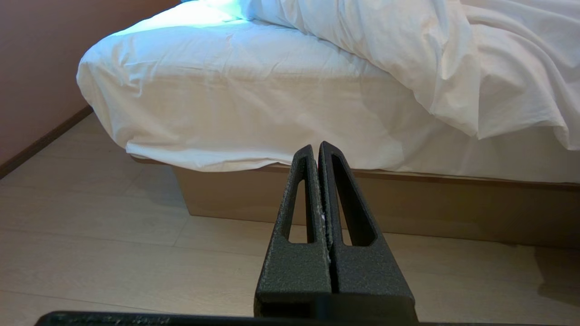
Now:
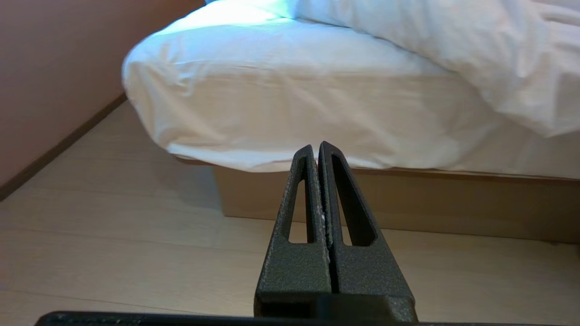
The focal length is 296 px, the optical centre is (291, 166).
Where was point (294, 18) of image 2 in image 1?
[250, 19]
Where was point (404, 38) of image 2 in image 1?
[342, 40]
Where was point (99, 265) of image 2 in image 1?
[62, 262]
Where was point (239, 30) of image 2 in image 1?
[191, 31]
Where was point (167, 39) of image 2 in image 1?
[121, 39]
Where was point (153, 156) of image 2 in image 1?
[128, 155]
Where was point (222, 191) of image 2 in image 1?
[185, 190]
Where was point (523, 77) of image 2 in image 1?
[446, 79]
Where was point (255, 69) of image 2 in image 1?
[201, 71]
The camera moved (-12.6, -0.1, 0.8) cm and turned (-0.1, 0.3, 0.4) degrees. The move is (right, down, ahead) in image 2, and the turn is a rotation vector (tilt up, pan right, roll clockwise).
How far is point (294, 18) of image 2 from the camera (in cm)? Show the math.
In image 1: (250, 19)
Lens distortion: small
With the camera's turn undone = (250, 19) rotated by (0.1, -0.3, -0.4) degrees = (247, 19)
Disparity in x = 247 − 294 = -47 px
Pixels from centre = 247 − 291 = -44 px
Depth = (focal length × move right − pixels from centre × move ahead) / disparity = (296 × (-12.6) − (-44) × 0.8) / (-47) = (-3729.6 − (-35.2)) / (-47) = -3694.4 / (-47) = 78.6 cm
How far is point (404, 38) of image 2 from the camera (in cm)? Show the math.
In image 1: (342, 40)
Lens distortion: small
With the camera's turn undone = (342, 40) rotated by (0.1, -0.3, -0.4) degrees = (340, 39)
Disparity in x = 340 − 404 = -64 px
Pixels from centre = 340 − 291 = 49 px
Depth = (focal length × move right − pixels from centre × move ahead) / disparity = (296 × (-12.6) − 49 × 0.8) / (-64) = (-3729.6 − 39.2) / (-64) = -3768.8 / (-64) = 58.9 cm
